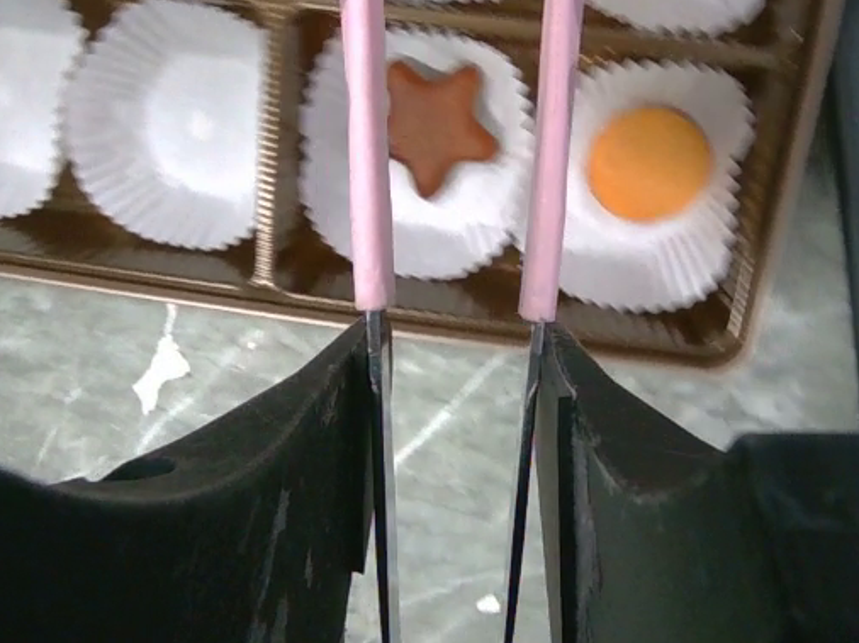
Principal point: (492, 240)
Give the brown cookie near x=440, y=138's coordinates in the camera frame, in centimetres, with axes x forward, y left, z up.
Answer: [26.4, 1.8, 3.7]
